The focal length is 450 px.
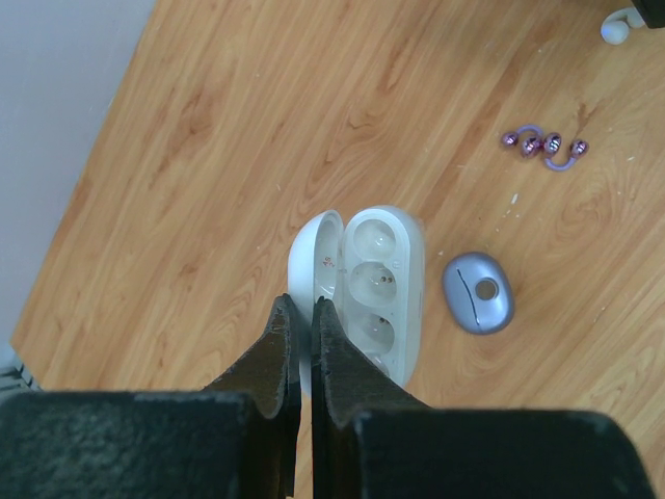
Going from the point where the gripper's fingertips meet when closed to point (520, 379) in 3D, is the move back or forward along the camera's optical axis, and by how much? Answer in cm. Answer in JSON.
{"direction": "forward", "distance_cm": 19.8}

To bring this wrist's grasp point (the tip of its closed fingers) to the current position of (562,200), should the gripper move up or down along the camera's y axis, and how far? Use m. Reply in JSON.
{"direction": "up", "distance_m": 0.056}

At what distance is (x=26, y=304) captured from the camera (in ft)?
2.08

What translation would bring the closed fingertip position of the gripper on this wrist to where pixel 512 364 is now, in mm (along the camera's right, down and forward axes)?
(146, 69, 201)

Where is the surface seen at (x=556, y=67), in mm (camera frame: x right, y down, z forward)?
(170, -139, 349)

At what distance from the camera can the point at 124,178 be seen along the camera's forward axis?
55.6 cm

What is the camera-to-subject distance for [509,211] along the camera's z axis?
14.08 inches

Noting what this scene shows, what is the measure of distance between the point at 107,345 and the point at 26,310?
0.614 ft

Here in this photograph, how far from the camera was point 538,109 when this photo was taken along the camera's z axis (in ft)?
1.16

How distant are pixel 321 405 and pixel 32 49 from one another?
1.897 ft

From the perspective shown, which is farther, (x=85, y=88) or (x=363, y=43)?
(x=85, y=88)

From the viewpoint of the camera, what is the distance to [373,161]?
1.345ft

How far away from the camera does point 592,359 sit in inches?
12.86

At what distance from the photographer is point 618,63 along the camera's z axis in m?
0.33

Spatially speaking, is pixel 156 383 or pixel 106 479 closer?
pixel 106 479

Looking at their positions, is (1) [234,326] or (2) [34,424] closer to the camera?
(2) [34,424]

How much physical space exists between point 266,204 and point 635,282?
0.32m

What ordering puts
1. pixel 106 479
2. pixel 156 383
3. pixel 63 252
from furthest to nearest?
pixel 63 252 > pixel 156 383 > pixel 106 479

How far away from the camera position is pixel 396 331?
14.8cm

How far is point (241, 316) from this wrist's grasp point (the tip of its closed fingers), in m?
0.33

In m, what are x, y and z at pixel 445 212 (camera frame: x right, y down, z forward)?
(0.093, -0.031, 0.379)

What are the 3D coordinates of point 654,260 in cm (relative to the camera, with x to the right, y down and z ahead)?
(22.0, 0.8, 31.5)

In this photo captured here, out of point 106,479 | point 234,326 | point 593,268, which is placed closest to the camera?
point 106,479

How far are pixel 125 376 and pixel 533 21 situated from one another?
1.834 feet

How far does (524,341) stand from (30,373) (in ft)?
2.14

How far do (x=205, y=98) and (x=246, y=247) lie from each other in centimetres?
18.3

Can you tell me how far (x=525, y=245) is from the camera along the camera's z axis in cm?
35.1
